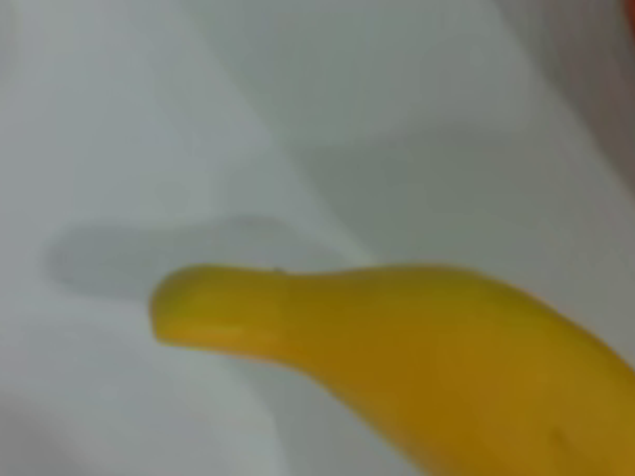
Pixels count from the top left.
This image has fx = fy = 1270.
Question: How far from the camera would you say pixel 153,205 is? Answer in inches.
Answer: Roughly 10.9 in.

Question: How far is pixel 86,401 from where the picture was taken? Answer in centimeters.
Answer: 26.7 cm.

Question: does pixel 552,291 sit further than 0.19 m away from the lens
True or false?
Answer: True.

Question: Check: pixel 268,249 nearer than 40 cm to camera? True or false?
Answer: True.

